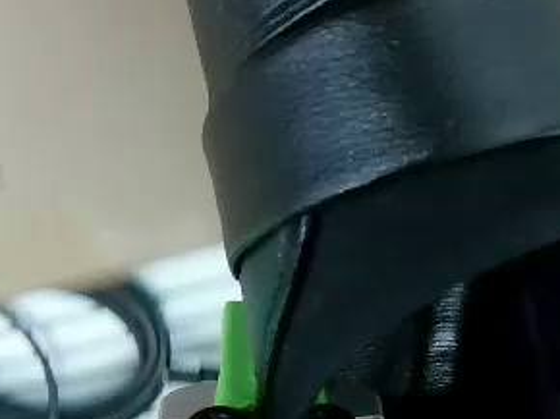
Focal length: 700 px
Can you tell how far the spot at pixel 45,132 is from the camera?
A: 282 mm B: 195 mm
B
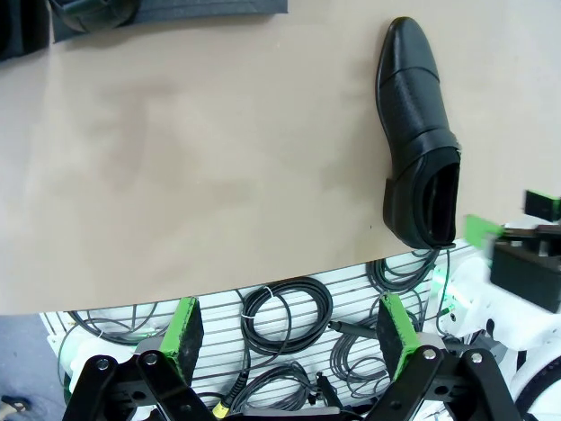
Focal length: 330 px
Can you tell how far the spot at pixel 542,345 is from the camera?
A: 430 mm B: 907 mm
A
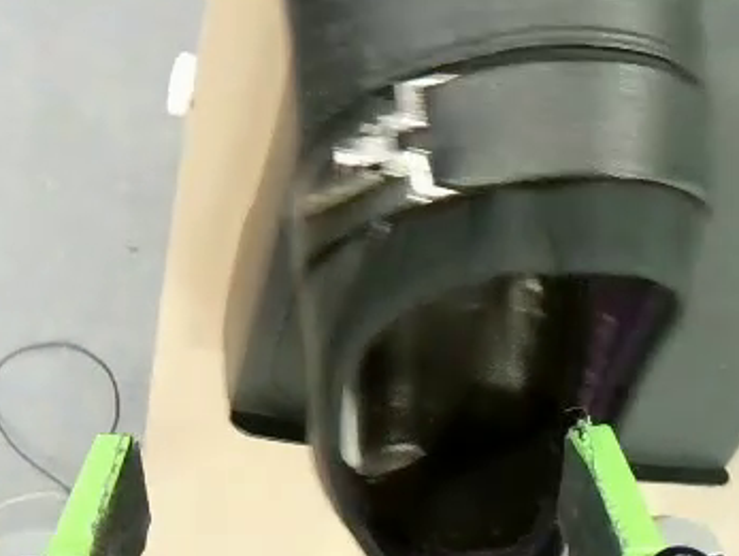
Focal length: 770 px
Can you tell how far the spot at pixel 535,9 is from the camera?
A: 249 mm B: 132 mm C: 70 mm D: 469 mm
B
